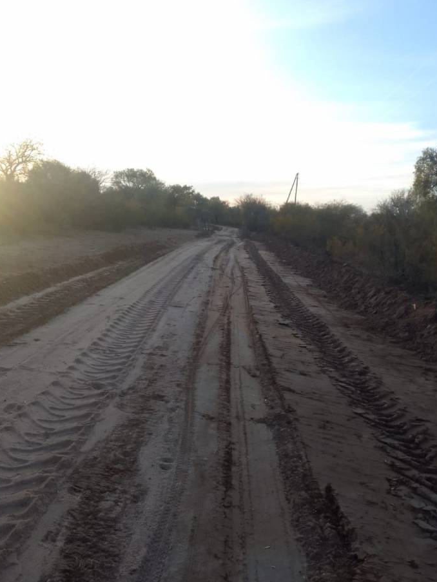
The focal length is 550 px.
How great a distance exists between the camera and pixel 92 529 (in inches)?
169

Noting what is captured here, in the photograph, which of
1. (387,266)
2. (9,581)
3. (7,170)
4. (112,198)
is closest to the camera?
(9,581)

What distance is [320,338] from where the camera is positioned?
12.0 meters

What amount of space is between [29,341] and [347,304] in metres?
10.5

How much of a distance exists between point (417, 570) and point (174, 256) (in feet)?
81.8

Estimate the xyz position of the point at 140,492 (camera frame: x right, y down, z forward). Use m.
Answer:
(-0.69, 1.80, 4.90)

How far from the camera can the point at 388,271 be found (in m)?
19.4

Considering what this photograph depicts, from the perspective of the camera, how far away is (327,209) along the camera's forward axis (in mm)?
45175

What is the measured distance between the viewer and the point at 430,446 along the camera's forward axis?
6.56 m

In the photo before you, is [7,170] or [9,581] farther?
[7,170]

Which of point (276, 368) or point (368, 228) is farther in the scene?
point (368, 228)

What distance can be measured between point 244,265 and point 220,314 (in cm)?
1323

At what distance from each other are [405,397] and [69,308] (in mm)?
7497

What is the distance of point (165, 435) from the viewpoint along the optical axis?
616cm

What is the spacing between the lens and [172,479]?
205 inches

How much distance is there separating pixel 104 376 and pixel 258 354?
3.12 m

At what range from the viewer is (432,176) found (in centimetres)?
2404

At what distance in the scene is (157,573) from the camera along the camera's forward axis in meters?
3.85

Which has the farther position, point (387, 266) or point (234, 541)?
point (387, 266)

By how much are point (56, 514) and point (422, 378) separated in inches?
275

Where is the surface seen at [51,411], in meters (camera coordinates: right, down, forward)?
(-1.97, 1.42, 6.45)

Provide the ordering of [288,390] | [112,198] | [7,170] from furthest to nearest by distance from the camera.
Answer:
1. [112,198]
2. [7,170]
3. [288,390]

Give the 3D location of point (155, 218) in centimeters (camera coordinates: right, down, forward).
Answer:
(-681, -781, 5941)
